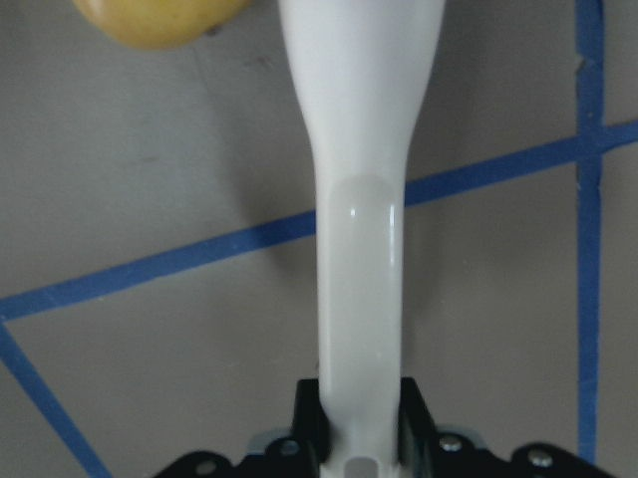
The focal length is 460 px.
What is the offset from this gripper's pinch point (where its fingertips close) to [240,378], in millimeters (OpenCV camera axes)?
(-47, 3, 44)

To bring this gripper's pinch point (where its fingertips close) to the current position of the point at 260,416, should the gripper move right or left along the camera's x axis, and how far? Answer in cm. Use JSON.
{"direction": "left", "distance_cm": 4.0}

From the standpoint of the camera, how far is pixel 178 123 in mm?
154

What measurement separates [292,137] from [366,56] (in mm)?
54

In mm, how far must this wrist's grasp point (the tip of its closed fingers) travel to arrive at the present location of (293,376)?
52

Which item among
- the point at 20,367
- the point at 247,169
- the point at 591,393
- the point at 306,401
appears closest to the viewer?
the point at 306,401

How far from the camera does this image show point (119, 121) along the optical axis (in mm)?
152

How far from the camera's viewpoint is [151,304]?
0.184m

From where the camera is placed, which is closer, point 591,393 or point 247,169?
point 247,169

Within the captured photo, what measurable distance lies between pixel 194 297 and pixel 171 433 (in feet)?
0.252

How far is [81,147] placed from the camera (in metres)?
0.154

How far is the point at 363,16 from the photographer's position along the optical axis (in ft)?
0.352

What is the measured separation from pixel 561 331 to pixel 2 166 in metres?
0.233

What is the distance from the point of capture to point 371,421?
13.3 centimetres

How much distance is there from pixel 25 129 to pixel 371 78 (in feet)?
0.377

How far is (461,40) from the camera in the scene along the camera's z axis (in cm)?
15.1

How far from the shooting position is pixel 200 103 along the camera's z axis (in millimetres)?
152

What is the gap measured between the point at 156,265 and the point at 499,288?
14.0cm

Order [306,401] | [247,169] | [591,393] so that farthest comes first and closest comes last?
[591,393] > [247,169] > [306,401]

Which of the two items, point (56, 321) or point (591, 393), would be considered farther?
point (591, 393)

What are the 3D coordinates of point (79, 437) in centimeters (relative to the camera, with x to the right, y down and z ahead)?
(-11.0, 9.0, 21.1)

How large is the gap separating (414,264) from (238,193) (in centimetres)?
7.5

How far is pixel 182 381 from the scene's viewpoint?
0.664ft

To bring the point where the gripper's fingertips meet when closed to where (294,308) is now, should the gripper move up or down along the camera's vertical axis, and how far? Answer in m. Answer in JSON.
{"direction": "up", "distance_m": 0.030}

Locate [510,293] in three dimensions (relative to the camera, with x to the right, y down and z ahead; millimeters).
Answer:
(81, 23, 198)

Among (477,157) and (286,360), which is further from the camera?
(286,360)

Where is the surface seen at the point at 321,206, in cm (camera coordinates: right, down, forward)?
(0.0, -0.9, 12.7)
